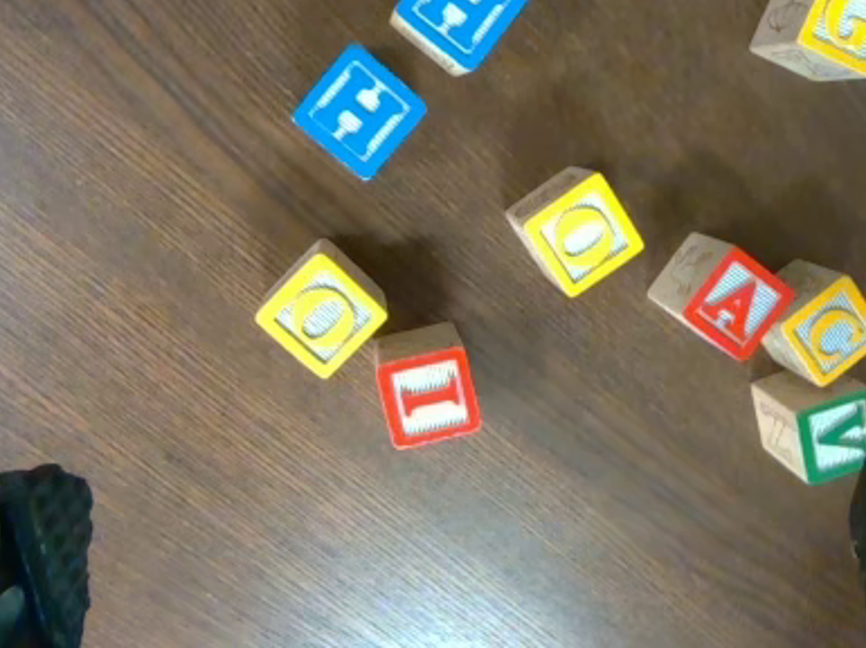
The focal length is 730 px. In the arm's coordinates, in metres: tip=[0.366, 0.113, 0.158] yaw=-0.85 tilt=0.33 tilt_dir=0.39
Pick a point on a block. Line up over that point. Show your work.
Block: pixel (325, 309)
Going straight down, the gripper lands at: (391, 272)
Offset right in the picture ≈ -0.022 m
Offset up in the picture ≈ -0.006 m
Picture right, in the arm's axes = (cos(yaw), sin(yaw)) = (cos(-0.85), sin(-0.85)) = (0.660, -0.751)
Picture up, in the arm's axes = (-sin(yaw), cos(yaw)) = (0.751, 0.660)
Move = offset right × picture right + offset up × picture up = -0.022 × (0.660, -0.751) + (-0.006) × (0.751, 0.660) = (-0.019, 0.013) m
New position = tip + move = (0.366, 0.113) + (-0.019, 0.013) = (0.347, 0.126) m
Distance to move = √((-0.019)² + 0.013²) = 0.023 m
Lined up before the move (within 0.02 m)? 0.023 ≥ 0.02, so no
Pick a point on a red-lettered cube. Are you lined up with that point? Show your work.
Red-lettered cube: pixel (714, 286)
Going straight down, the gripper lands at: (391, 272)
Offset right in the picture ≈ 0.106 m
Offset up in the picture ≈ 0.000 m
Picture right, in the arm's axes = (cos(yaw), sin(yaw)) = (cos(-0.85), sin(-0.85)) = (0.660, -0.751)
Picture up, in the arm's axes = (-sin(yaw), cos(yaw)) = (0.751, 0.660)
Move = offset right × picture right + offset up × picture up = 0.106 × (0.660, -0.751) + 0.000 × (0.751, 0.660) = (0.070, -0.080) m
New position = tip + move = (0.366, 0.113) + (0.070, -0.080) = (0.436, 0.033) m
Distance to move = √(0.070² + (-0.080)²) = 0.106 m
Lined up (within 0.02 m)? 0.106 ≥ 0.02, so no
